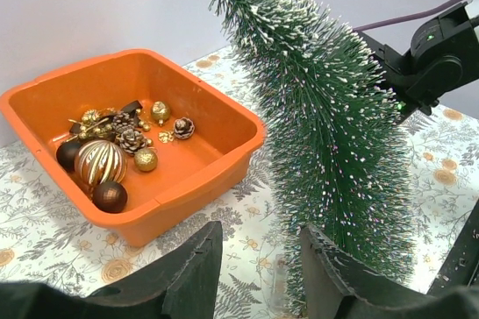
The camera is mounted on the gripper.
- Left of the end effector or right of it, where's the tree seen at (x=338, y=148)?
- Hmm, right.
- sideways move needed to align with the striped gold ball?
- Maybe 244 mm to the left.
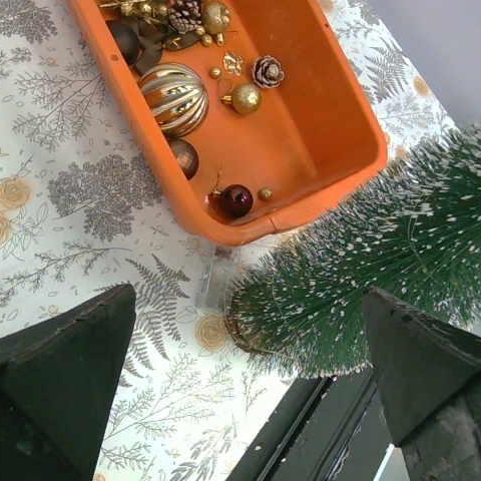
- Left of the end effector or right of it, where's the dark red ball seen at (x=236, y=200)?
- Hmm, left.
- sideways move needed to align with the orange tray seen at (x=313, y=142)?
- Maybe 83 mm to the right.
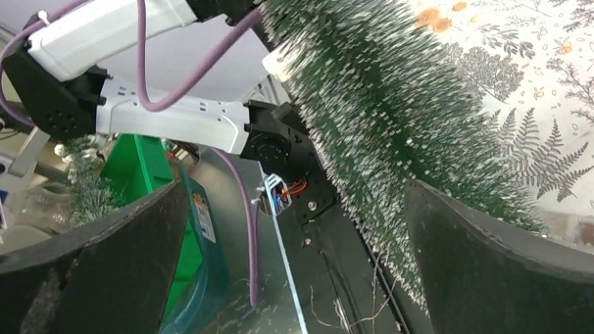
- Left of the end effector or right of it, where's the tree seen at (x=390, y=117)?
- Hmm, right.
